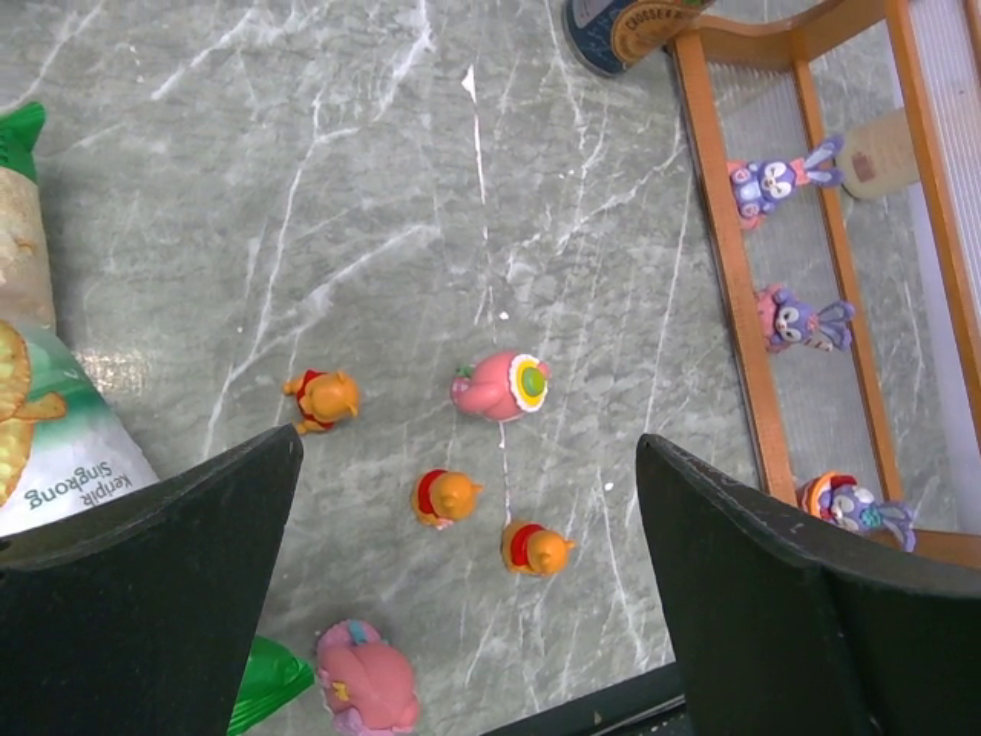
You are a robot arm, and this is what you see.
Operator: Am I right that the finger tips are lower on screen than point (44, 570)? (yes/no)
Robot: No.
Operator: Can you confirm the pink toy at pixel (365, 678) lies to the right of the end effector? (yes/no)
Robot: no
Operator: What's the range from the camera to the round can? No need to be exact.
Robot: The round can sits about 43 cm away.
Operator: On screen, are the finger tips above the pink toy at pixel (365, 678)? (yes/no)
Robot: Yes.
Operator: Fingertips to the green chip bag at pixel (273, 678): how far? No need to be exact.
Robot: That's about 17 cm.
